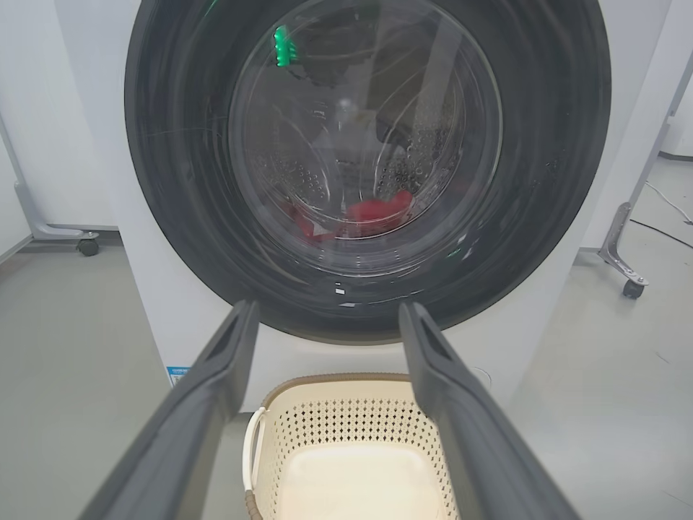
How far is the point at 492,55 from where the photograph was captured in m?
0.342

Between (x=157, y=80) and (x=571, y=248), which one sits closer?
(x=157, y=80)

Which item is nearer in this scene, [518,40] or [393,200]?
[518,40]

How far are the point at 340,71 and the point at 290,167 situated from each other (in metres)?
0.119

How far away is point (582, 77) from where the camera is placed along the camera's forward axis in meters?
0.325

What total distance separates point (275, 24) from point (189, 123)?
0.127 meters

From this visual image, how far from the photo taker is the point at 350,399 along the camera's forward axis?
19.95 inches

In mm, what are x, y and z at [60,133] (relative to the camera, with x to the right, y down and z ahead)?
(-730, -324, 869)

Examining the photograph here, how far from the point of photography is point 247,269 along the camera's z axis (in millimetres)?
430

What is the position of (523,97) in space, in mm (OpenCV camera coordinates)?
(178, -163, 361)

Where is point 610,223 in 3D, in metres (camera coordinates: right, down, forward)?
(0.773, -0.107, 1.040)

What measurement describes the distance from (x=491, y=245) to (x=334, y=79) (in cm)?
25.2

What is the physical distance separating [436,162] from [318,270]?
198 mm

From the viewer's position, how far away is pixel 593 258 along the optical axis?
1125 millimetres

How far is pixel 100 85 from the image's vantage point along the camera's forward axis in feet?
1.097

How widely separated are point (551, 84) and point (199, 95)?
0.343 metres

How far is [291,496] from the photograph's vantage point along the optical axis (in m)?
0.441

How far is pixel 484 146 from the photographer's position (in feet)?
1.313

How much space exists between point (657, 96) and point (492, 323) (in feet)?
2.634

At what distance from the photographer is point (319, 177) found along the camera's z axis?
444 mm
